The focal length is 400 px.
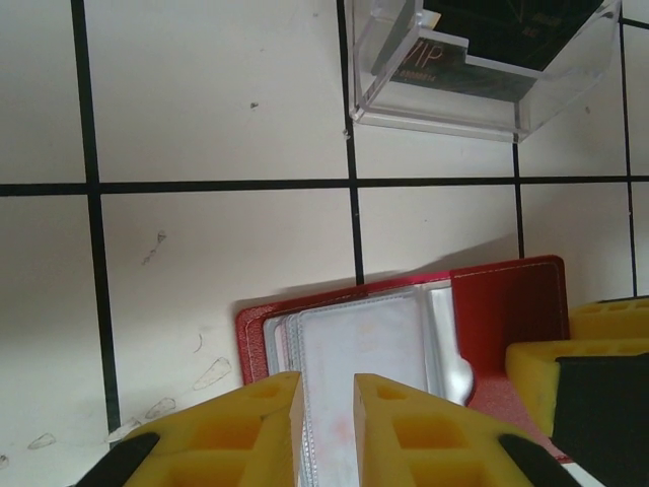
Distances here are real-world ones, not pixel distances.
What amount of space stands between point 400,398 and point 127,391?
0.106 meters

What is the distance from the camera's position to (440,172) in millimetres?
194

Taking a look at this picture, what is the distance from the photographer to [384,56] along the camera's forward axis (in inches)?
6.60

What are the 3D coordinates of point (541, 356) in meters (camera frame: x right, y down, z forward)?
(0.090, 0.045, 0.163)

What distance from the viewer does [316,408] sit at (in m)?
0.163

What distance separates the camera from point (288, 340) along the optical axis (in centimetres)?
15.9

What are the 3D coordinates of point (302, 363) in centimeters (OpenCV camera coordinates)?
(-0.8, 4.7, 15.9)

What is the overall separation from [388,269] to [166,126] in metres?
0.108

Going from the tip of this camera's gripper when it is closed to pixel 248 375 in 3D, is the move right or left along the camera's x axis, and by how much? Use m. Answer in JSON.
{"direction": "left", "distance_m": 0.030}

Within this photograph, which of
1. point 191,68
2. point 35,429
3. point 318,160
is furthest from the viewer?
point 318,160

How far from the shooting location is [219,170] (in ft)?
0.499

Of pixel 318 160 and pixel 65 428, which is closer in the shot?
pixel 65 428

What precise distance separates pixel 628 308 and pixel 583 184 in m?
0.086

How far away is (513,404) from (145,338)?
6.71 inches

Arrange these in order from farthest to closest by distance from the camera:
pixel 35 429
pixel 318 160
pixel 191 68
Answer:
pixel 318 160
pixel 191 68
pixel 35 429

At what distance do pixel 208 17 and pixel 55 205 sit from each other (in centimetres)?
8.8

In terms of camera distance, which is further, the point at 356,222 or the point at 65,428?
the point at 356,222

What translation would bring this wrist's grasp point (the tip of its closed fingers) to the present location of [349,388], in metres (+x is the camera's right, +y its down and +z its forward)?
(0.010, 0.025, 0.074)

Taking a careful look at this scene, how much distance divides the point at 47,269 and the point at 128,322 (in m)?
0.031

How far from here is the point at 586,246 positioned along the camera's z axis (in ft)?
0.775

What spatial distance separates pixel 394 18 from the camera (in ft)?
0.591

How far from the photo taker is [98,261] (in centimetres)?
13.6

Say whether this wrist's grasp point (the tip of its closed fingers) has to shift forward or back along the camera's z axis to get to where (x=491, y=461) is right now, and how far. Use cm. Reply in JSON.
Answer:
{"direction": "back", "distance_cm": 3.8}

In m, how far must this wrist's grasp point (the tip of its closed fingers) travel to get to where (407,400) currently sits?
0.025

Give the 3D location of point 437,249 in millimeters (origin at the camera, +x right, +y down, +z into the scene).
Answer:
(55, 2, 192)

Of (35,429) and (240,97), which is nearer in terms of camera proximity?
(35,429)

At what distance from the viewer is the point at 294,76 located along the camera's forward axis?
0.539 feet
